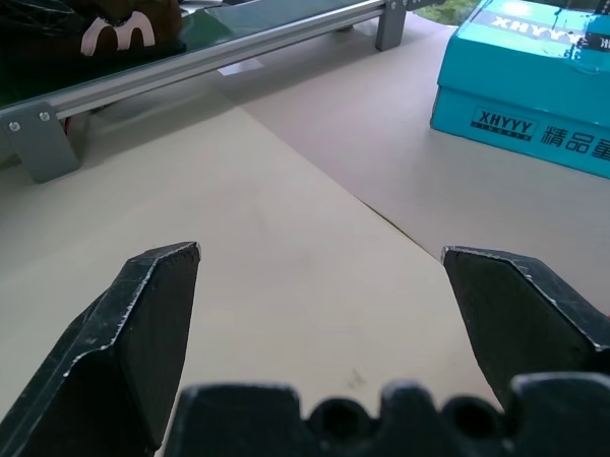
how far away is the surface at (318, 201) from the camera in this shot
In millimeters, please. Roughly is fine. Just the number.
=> 328
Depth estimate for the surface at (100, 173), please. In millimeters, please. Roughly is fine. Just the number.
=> 349
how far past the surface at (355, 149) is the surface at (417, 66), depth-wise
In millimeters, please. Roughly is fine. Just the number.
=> 128
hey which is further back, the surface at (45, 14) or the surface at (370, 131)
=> surface at (370, 131)
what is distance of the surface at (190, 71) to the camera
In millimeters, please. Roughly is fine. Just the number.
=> 380
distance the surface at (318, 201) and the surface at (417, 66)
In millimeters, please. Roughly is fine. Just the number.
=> 287
